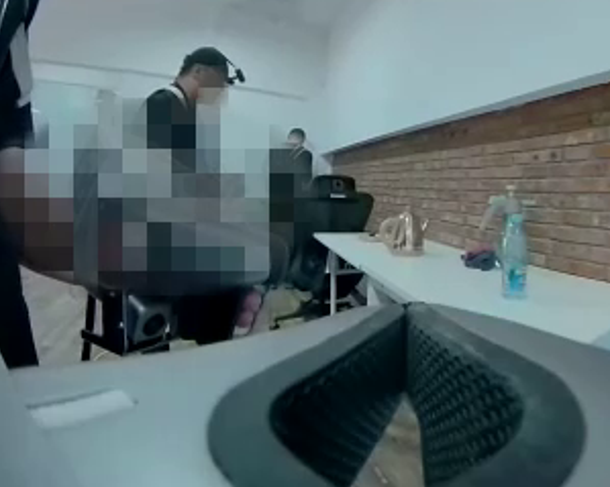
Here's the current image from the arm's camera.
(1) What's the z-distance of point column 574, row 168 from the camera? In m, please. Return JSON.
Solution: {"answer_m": 0.754}
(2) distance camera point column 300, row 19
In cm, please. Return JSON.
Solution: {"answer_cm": 329.3}
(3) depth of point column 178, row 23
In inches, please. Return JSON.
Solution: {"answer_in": 126.4}
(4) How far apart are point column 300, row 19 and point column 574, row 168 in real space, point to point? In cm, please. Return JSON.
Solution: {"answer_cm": 376.1}
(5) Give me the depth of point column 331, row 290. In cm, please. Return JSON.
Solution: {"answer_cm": 188.9}
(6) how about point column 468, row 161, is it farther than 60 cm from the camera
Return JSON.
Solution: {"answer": true}
